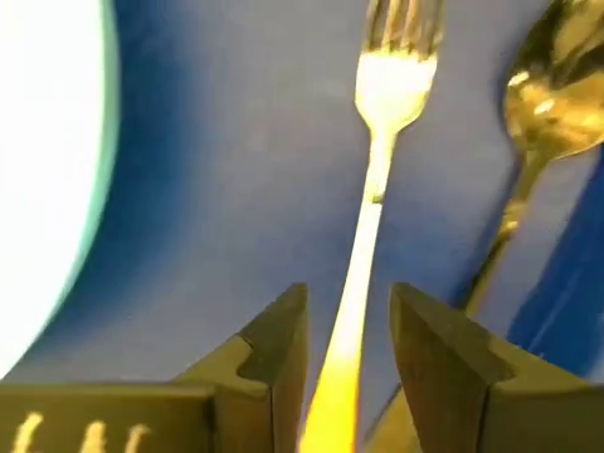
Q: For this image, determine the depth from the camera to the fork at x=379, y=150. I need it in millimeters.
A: Depth: 128 millimeters.
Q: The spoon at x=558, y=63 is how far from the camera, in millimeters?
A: About 108 millimeters.
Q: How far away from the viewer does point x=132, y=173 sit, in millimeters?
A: I'd say 145 millimeters.
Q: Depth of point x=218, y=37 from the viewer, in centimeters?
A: Estimated at 13.5 centimeters.
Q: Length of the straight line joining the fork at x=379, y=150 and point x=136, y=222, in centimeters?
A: Roughly 8.9 centimeters.
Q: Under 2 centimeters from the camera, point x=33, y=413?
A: No
